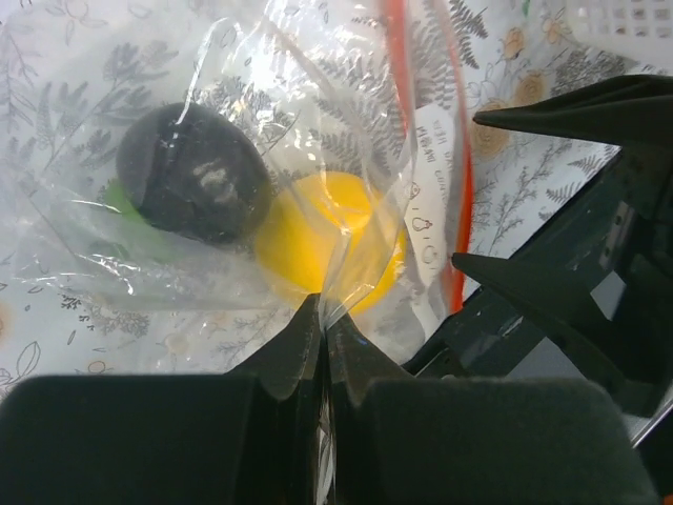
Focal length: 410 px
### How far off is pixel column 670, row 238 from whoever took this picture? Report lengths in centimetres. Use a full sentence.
From where the picture was taken, pixel column 670, row 238 is about 18.9 centimeters away.

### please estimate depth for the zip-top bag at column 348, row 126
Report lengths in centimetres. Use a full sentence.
The depth of the zip-top bag at column 348, row 126 is 23.9 centimeters.

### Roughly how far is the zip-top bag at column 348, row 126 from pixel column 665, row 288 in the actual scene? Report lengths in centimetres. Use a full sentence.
The distance of the zip-top bag at column 348, row 126 from pixel column 665, row 288 is about 17.3 centimeters.

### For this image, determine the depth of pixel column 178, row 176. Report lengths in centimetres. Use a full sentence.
From where the picture was taken, pixel column 178, row 176 is about 20.4 centimeters away.

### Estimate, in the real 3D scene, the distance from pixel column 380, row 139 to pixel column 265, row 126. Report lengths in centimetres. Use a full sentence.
From pixel column 380, row 139 to pixel column 265, row 126 it is 7.2 centimeters.

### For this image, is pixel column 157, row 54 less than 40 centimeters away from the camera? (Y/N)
Y

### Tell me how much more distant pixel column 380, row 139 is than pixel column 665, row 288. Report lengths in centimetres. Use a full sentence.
The difference in camera distance, pixel column 380, row 139 minus pixel column 665, row 288, is 7.4 centimeters.

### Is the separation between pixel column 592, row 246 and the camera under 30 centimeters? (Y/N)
N

